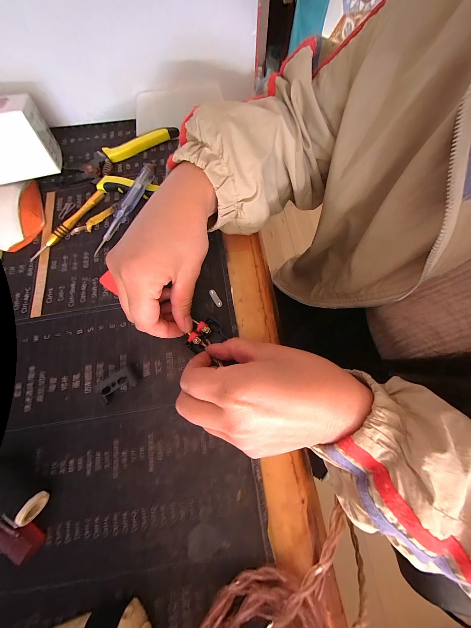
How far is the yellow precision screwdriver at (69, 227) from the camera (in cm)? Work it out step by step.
Edge pixels: (30, 261), (103, 191)
Actual size across the view ≈ 12.2 cm
Size in pixels = √((103 - 30)² + (261 - 191)²) = 101 px
Focal length ≈ 210 px
Depth = focal length × actual size / size in pixels = 210 × 12.2 / 101 = 25.4 cm
